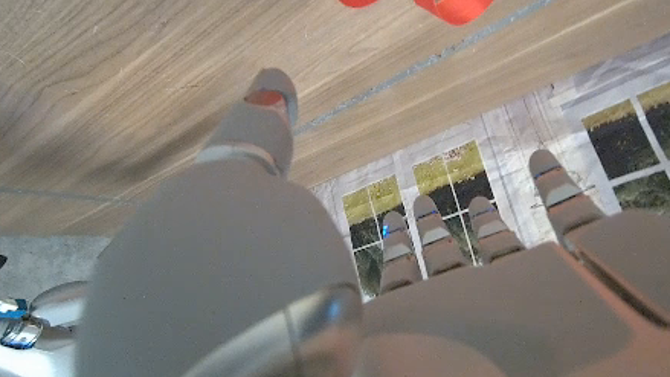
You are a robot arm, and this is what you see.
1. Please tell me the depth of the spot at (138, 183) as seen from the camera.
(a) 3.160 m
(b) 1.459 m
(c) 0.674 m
c
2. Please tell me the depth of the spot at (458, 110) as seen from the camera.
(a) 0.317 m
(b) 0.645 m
b
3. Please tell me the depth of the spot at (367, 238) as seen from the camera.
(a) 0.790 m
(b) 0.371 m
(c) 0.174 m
a
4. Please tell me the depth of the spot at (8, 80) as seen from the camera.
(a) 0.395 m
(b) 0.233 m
a
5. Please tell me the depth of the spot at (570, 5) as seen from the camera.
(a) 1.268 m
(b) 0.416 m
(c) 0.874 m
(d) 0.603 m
b
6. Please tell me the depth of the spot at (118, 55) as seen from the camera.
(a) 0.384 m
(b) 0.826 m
a
